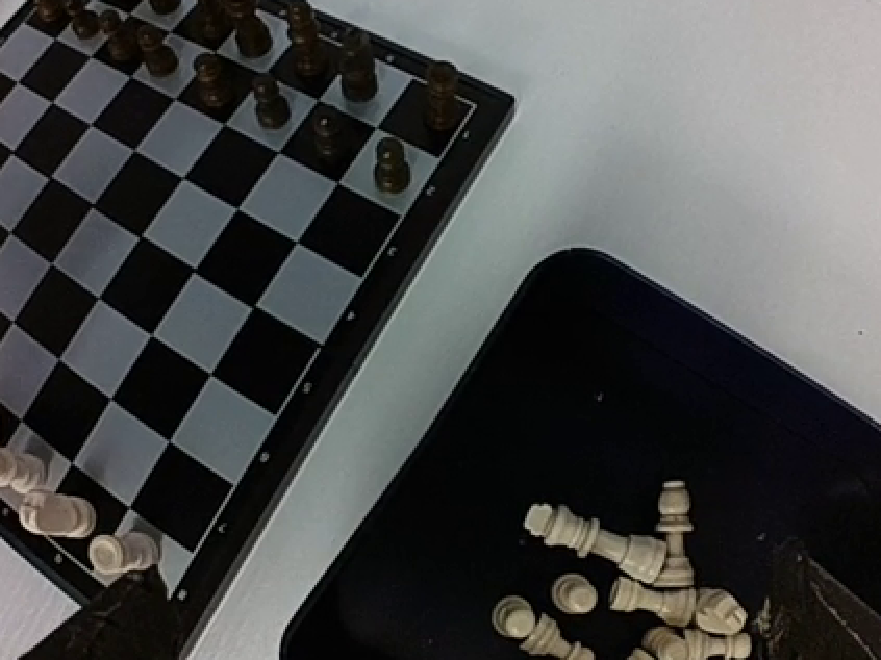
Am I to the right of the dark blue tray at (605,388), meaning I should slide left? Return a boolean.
false
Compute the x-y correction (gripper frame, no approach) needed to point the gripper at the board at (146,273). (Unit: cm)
left 13.3cm / down 4.5cm
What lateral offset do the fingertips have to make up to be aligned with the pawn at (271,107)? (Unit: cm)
left 8.3cm
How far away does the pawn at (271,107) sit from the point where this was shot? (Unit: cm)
30.3cm
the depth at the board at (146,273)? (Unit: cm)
28.2cm
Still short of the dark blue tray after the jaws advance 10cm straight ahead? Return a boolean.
true
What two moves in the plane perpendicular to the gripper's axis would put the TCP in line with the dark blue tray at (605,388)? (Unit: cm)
right 5.8cm / down 8.8cm
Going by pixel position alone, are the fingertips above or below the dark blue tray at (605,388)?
below
